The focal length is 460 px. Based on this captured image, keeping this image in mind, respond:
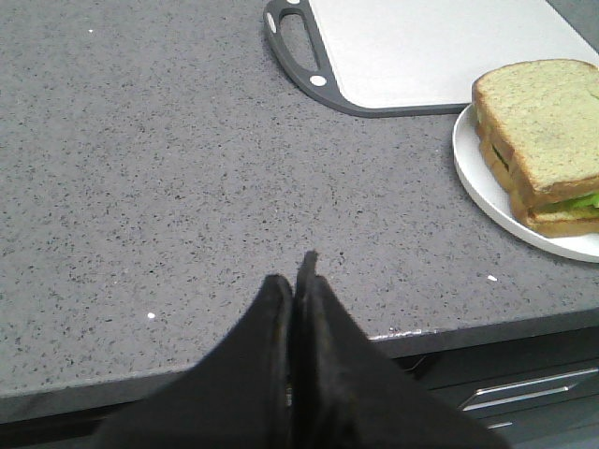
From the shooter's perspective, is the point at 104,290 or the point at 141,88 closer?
the point at 104,290

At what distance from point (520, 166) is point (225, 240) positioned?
0.693 ft

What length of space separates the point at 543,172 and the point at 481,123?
0.246 feet

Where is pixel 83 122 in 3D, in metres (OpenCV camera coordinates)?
(-0.180, -0.068, 0.384)

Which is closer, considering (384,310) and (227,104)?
(384,310)

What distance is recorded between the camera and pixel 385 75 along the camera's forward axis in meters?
0.449

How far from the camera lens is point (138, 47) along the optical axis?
45.6 cm

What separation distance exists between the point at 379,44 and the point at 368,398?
46.7 cm

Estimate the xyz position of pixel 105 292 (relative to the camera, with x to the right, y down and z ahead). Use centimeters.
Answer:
(-12.2, 5.6, 29.0)

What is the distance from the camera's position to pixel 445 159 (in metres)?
0.390

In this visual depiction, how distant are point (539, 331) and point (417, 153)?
0.163m

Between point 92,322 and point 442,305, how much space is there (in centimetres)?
21.9

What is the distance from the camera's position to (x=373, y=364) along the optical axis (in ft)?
0.255

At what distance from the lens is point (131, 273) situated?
29.9 cm

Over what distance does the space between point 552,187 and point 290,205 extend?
17.8cm

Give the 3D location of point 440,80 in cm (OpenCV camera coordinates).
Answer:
(13.7, -12.0, 45.1)

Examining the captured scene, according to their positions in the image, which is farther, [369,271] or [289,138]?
[289,138]

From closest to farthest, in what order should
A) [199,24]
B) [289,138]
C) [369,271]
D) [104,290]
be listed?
1. [104,290]
2. [369,271]
3. [289,138]
4. [199,24]

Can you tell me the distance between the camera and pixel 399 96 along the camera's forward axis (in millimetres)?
429

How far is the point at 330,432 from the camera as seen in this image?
69 millimetres

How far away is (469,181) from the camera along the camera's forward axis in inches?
13.64

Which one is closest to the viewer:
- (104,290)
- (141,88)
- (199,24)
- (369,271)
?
(104,290)

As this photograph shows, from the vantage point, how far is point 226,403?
6.3cm
